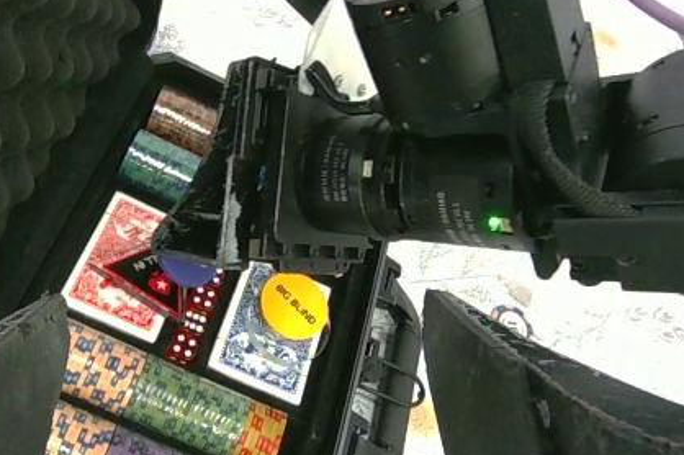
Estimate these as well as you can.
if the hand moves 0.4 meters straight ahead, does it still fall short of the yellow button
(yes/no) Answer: no
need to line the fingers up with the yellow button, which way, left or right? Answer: Going by the photo, right.
